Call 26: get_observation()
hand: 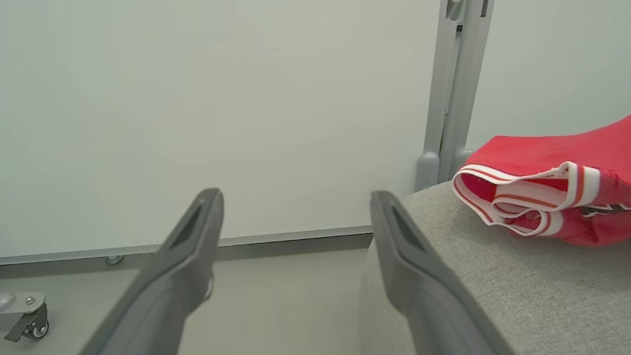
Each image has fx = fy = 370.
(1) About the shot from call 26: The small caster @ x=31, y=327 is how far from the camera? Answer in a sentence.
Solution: The range from the camera to the small caster @ x=31, y=327 is 0.61 meters.
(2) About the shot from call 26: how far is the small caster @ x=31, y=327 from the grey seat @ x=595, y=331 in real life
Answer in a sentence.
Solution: The real-world distance between the grey seat @ x=595, y=331 and the small caster @ x=31, y=327 is approximately 0.79 meters.
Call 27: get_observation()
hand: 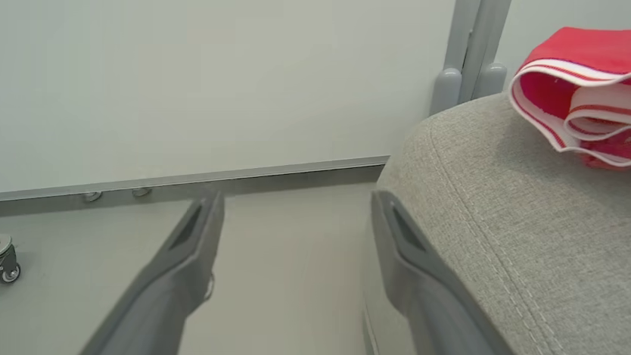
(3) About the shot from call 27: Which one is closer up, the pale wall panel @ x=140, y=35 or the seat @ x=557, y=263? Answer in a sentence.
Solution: Measured from the camera, the closer of the pale wall panel @ x=140, y=35 and the seat @ x=557, y=263 is the seat.
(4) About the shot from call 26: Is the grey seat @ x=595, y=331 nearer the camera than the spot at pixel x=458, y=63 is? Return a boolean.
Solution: true
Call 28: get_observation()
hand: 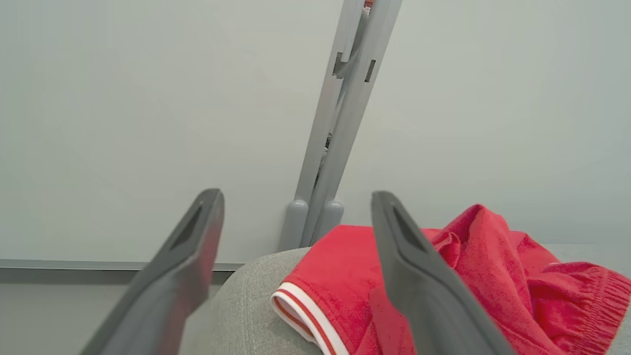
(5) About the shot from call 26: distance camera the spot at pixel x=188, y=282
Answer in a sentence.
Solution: The z-distance from the camera to the spot at pixel x=188, y=282 is 0.08 meters.
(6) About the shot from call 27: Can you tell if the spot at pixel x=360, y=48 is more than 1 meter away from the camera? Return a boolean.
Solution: false
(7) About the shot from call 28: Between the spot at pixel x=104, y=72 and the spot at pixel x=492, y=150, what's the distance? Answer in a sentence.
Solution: The distance of the spot at pixel x=104, y=72 from the spot at pixel x=492, y=150 is about 0.67 meters.
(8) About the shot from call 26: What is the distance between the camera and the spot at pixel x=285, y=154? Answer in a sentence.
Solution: The estimated depth of the spot at pixel x=285, y=154 from the camera is 0.66 meters.
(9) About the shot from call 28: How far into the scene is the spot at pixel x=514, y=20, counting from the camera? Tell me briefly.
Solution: The spot at pixel x=514, y=20 sits 0.60 meters from the camera.
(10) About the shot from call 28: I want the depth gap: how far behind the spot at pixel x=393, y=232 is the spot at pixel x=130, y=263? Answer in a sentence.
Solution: Measured from the camera, the spot at pixel x=130, y=263 sits behind the spot at pixel x=393, y=232 by 0.55 meters.
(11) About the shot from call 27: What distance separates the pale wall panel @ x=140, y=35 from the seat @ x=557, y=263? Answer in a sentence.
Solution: The straight-line distance between the pale wall panel @ x=140, y=35 and the seat @ x=557, y=263 is 0.52 meters.
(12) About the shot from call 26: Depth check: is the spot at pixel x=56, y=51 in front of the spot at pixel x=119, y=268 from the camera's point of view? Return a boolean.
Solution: true
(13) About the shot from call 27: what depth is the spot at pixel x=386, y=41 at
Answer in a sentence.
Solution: The image puts the spot at pixel x=386, y=41 at a depth of 0.53 meters.
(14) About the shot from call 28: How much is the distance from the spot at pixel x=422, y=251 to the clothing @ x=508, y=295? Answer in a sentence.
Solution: The real-world distance between the spot at pixel x=422, y=251 and the clothing @ x=508, y=295 is approximately 0.15 meters.
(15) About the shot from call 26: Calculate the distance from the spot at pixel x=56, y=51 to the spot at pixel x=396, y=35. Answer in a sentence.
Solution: The spot at pixel x=56, y=51 and the spot at pixel x=396, y=35 sit about 0.52 meters from each other.
